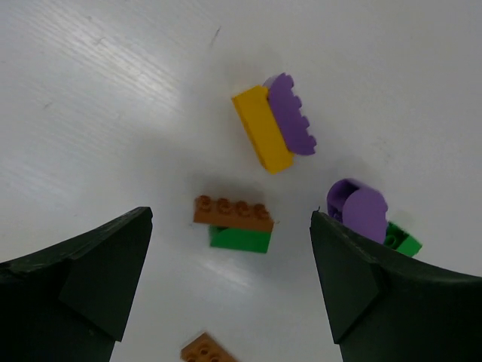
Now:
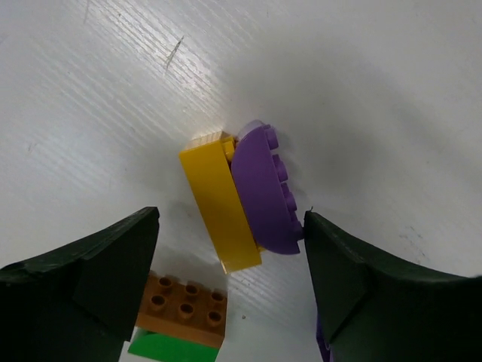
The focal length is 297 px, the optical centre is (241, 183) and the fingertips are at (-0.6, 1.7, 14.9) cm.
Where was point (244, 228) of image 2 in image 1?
[281, 142]
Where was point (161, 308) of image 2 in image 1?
[228, 210]
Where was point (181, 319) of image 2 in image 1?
[243, 215]
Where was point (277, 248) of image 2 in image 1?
[302, 152]
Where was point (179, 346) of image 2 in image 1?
[244, 235]
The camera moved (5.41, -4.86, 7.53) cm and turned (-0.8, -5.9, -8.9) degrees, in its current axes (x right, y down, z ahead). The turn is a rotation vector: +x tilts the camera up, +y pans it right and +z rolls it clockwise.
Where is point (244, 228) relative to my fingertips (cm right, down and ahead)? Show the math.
In image 1: (281, 142)
Lens distortion: small
With the camera's turn undone = (281, 142) rotated by (0.8, 5.9, 8.9) degrees = (319, 146)
Shift in y = 146 - 228 = -82 px
Pixels from centre = 146 - 183 = -37 px
Depth = (focal length × move down - pixels from centre × move ahead) / shift = (297 × (-4.86) - (-37) × 7.53) / (-82) = (-1443.42 - (-278.61)) / (-82) = -1164.81 / (-82) = 14.2 cm
Right of the camera = (x - centre x) × depth / focal length = (244 - 241) × 14.2 / 297 = 0.1 cm
Down from the camera = (y - centre y) × depth / focal length = (228 - 183) × 14.2 / 297 = 2.2 cm
From the fingertips = (right, down, depth) - fingertips = (0.1, 2.2, 14.2) - (-0.6, 1.7, 14.9) = (0.7, 0.5, -0.7) cm
Would closing now pinch that exact spot? yes
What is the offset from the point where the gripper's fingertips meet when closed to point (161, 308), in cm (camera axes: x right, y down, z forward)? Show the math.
In image 1: (228, 210)
Lens distortion: small
With the camera's turn undone = (228, 210) rotated by (0.8, 5.9, 8.9) degrees = (255, 206)
Shift in y = 206 - 308 = -102 px
Pixels from centre = 206 - 183 = 23 px
Depth = (focal length × move down - pixels from centre × move ahead) / shift = (297 × (-4.86) - 23 × 7.53) / (-102) = (-1443.42 - 173.19) / (-102) = -1616.61 / (-102) = 15.8 cm
Right of the camera = (x - centre x) × depth / focal length = (161 - 241) × 15.8 / 297 = -4.3 cm
Down from the camera = (y - centre y) × depth / focal length = (308 - 183) × 15.8 / 297 = 6.6 cm
From the fingertips = (right, down, depth) - fingertips = (-4.3, 6.6, 15.8) - (-0.6, 1.7, 14.9) = (-3.7, 4.9, 0.9) cm
Would closing now pinch that exact spot? no
